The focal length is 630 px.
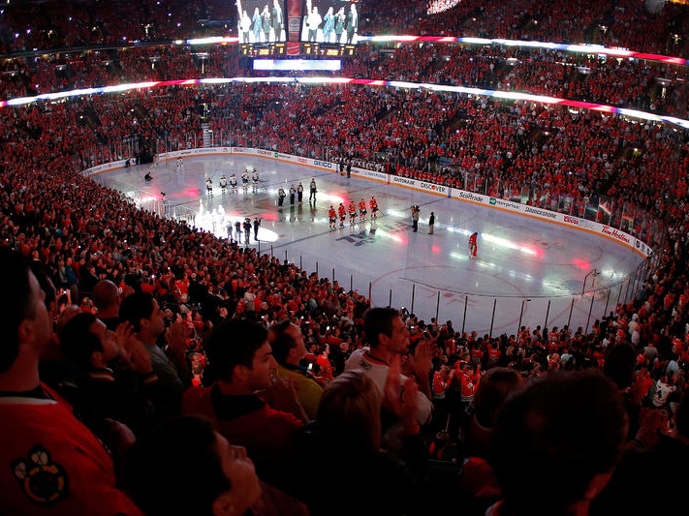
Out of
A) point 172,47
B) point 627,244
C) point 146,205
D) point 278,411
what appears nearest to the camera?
point 278,411

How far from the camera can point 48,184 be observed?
2721 centimetres

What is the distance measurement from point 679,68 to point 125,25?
41708mm

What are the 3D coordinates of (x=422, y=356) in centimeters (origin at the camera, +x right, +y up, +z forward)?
(57, -71, 448)

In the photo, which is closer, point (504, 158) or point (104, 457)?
point (104, 457)

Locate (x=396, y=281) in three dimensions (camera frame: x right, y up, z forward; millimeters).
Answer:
(1993, -874, 23605)

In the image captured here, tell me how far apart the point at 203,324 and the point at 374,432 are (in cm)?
978

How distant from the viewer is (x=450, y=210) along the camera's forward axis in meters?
33.7

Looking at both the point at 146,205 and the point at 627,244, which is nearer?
the point at 627,244

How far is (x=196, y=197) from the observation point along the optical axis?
36115 millimetres

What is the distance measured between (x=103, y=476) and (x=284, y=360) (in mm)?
2188

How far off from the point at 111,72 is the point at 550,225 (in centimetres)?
3664

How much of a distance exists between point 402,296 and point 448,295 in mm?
1635

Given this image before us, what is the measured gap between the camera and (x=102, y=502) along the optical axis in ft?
8.16

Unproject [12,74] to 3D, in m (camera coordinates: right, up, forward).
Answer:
(-22.80, 12.70, 45.34)

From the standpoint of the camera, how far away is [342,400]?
2.54m

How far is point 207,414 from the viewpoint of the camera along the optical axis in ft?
11.3

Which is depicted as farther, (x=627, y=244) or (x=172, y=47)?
(x=172, y=47)

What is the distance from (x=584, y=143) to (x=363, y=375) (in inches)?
1396

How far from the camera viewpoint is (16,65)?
46224 mm

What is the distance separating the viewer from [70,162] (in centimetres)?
3955

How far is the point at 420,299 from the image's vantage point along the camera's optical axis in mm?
22097

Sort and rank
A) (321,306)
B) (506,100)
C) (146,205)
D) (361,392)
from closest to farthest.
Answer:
(361,392)
(321,306)
(146,205)
(506,100)
